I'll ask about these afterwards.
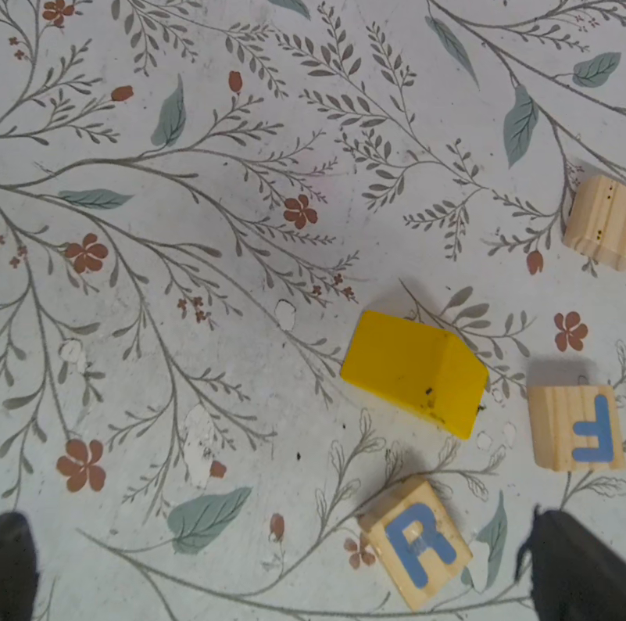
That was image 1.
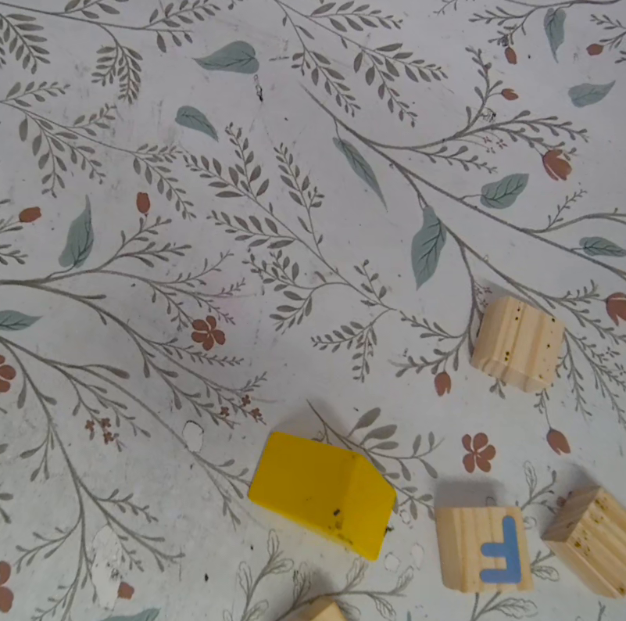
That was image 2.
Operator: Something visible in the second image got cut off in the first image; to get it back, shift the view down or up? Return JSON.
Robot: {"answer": "up"}
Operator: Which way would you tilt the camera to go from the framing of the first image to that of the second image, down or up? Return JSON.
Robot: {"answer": "up"}
